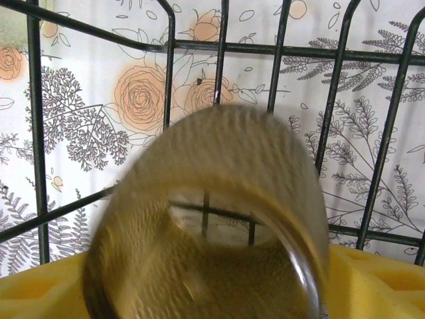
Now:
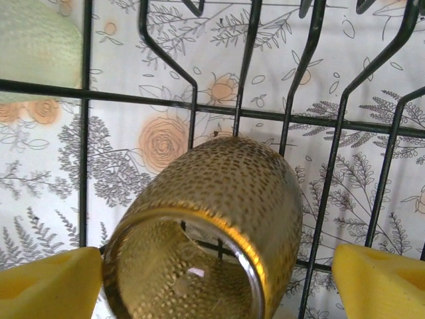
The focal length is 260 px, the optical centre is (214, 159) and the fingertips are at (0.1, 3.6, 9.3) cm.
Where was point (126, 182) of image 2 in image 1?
[101, 142]
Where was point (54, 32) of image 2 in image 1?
out of view
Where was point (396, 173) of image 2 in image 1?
[403, 120]
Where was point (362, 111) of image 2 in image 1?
[366, 47]
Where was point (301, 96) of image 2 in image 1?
[296, 33]
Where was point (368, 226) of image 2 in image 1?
[370, 182]
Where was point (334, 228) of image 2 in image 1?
[332, 186]
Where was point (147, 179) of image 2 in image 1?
[124, 137]
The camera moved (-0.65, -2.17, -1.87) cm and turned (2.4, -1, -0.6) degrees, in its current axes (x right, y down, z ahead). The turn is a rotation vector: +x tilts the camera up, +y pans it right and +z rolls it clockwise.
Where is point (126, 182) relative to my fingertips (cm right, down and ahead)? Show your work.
Same point in image 1: (101, 142)
Lens distortion: small
With the camera's turn undone = (101, 142) rotated by (-2.4, 1, 0.6) degrees = (107, 152)
Shift in y = 152 − 182 = -30 px
Pixels from centre = 152 − 159 = -7 px
Depth = (focal length × move down − pixels from centre × move ahead) ÷ shift = (260 × (-2.17) − (-7) × (-1.87)) ÷ (-30) = (-564.2 − 13.09) ÷ (-30) = -577.29 ÷ (-30) = 19.2 cm
Right of the camera = (x − centre x) × depth ÷ focal length = (126 − 214) × 19.2 ÷ 260 = -6.5 cm
Down from the camera = (y − centre y) × depth ÷ focal length = (182 − 159) × 19.2 ÷ 260 = 1.7 cm
Offset = (right, down, depth) − fingertips = (-6.5, 1.7, 19.2) − (0.1, 3.6, 9.3) = (-6.6, -1.9, 9.9) cm
Is that point where the fingertips would close? no
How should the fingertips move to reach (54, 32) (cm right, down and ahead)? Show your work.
Same point in image 1: out of view, so can't triangulate
Estimated depth ≈ 16.6 cm
Right of the camera = (x − centre x) × depth ÷ focal length = (54 − 214) × 16.6 ÷ 260 = -10.2 cm
Down from the camera = (y − centre y) × depth ÷ focal length = (32 − 159) × 16.6 ÷ 260 = -8.1 cm
Offset = (right, down, depth) − fingertips = (-10.2, -8.1, 16.6) − (0.1, 3.6, 9.3) = (-10.3, -11.7, 7.3) cm
Is that point where the fingertips would close? no
